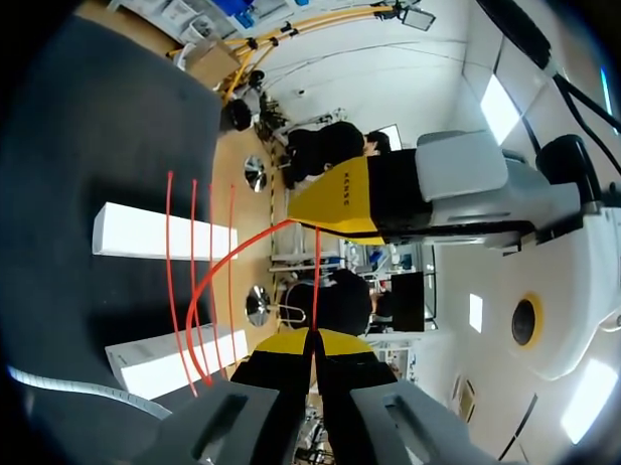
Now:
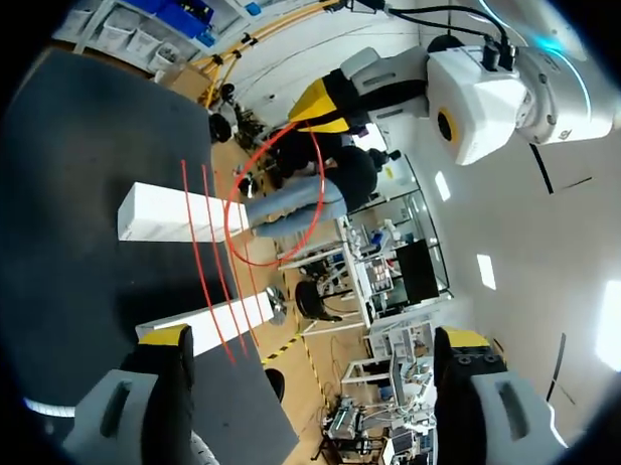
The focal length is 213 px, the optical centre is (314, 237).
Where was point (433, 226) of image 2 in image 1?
[433, 255]
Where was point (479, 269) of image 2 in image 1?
[469, 308]
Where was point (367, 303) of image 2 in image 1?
hidden
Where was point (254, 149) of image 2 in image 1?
[271, 142]
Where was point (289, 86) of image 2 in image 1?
[321, 85]
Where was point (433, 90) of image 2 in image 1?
[547, 263]
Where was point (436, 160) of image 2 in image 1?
hidden
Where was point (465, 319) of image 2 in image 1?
[444, 354]
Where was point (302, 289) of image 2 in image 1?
[289, 298]
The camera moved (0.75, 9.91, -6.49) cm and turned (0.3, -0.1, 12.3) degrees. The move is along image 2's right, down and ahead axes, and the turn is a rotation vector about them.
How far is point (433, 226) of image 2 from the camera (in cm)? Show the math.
Same point in image 1: (433, 255)
Lens distortion: too large to triangulate
Depth ≈ 539.5 cm
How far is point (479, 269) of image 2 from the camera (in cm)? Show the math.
Same point in image 1: (469, 308)
Lens distortion: too large to triangulate
Depth ≈ 298.2 cm
